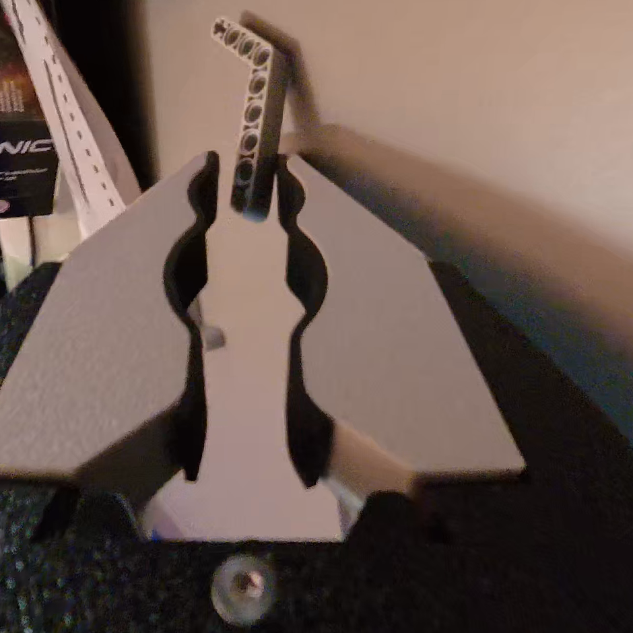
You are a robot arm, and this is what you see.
Operator: Compared to pixel 388,215, how much farther from the lens is pixel 266,351 (cm)? Answer in JSON.
Robot: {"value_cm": 5.5}
Operator: From the camera's viewpoint, is pixel 159,88 closer in than pixel 262,622? Answer in JSON.
Robot: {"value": false}
Operator: Which lies at the greater depth: pixel 163,497 or pixel 600,131? Answer in JSON.
Robot: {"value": "pixel 163,497"}
Operator: camera to pixel 180,417 distance pls
(in cm) Answer in JSON.
Robot: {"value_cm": 7.2}
